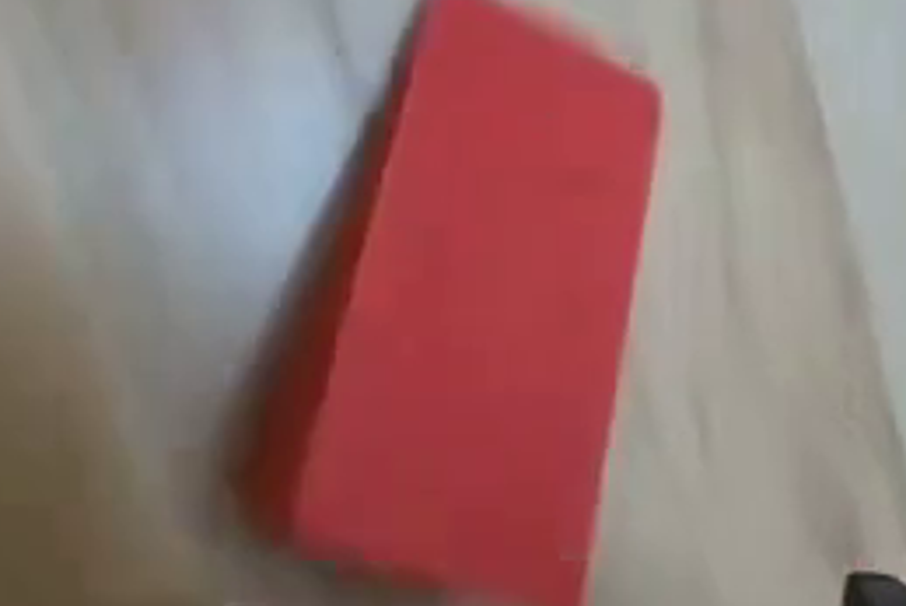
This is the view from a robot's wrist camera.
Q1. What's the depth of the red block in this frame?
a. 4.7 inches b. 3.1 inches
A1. a.

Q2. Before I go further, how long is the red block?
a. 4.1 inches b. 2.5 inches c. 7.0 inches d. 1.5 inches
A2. b.

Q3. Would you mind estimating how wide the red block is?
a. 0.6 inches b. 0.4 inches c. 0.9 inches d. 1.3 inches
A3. d.

